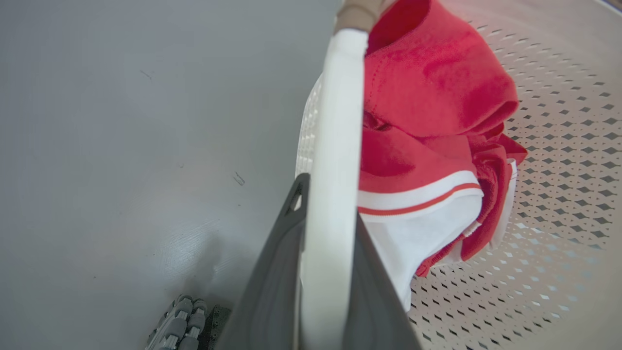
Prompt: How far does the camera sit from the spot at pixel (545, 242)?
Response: around 21.0 centimeters

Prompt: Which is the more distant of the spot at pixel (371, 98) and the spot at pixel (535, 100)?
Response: the spot at pixel (535, 100)

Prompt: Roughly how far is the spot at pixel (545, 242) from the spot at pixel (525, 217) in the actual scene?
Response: around 2.9 centimeters

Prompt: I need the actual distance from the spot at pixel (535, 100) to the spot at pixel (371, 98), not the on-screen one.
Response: around 20.0 centimeters

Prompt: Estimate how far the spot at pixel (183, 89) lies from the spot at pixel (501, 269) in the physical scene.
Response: around 33.8 centimeters

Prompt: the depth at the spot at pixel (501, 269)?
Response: around 21.1 centimeters

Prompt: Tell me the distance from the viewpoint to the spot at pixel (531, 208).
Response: around 22.6 centimeters

